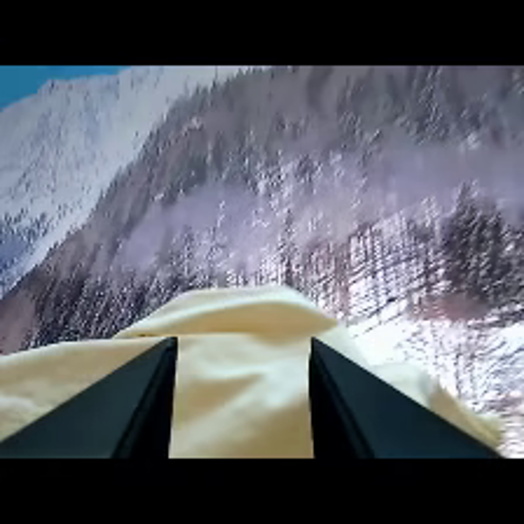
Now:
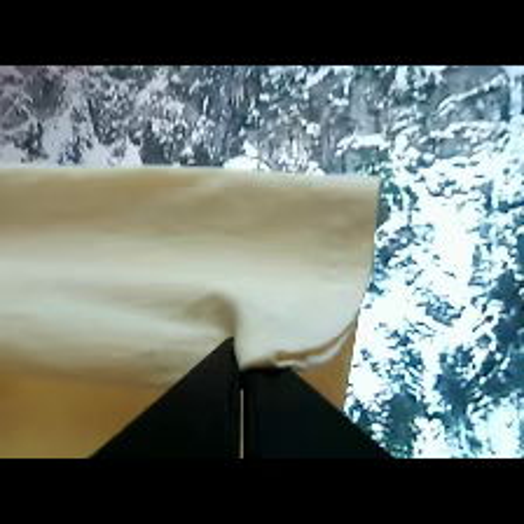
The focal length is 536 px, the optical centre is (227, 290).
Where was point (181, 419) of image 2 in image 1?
on the gripper
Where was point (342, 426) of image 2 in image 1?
on the gripper
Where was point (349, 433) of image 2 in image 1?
on the gripper
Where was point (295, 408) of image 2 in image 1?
on the gripper
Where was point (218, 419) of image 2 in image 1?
on the gripper
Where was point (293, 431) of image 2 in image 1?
on the gripper
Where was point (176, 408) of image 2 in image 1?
on the gripper
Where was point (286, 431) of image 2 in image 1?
on the gripper
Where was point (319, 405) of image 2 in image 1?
on the gripper
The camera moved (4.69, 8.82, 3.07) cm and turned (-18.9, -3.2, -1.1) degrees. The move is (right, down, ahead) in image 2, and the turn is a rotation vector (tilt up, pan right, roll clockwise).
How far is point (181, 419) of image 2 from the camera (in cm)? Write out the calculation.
Match in image 1: it moves with the camera, so can't triangulate
Estimated depth ≈ 11.1 cm
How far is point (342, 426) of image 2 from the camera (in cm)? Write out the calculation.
Match in image 1: it moves with the camera, so can't triangulate
Estimated depth ≈ 10.9 cm
